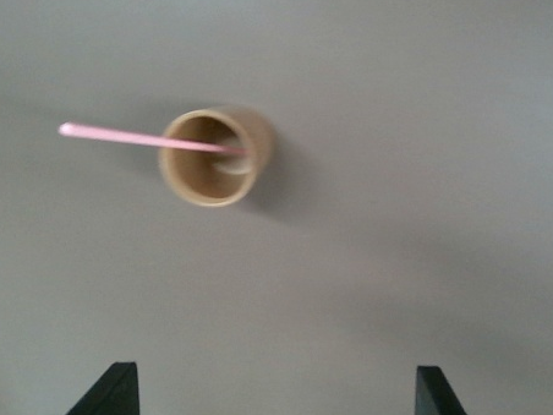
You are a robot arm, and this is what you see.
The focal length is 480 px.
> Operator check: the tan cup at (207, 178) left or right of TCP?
left
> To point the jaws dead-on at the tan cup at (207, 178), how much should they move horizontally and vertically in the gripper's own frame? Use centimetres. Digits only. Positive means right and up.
-9, 5
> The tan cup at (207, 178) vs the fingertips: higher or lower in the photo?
higher
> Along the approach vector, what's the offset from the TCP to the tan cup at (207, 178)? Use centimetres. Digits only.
31
